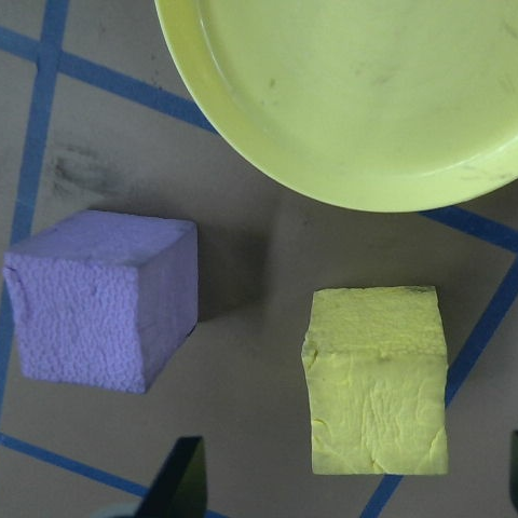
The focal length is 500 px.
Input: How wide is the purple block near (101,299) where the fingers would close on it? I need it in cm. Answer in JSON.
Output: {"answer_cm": 8.6}
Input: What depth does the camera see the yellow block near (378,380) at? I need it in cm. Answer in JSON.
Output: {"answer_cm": 19.7}
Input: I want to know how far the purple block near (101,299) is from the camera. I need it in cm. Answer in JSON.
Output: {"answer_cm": 19.4}
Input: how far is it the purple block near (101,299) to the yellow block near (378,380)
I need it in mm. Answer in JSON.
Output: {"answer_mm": 112}
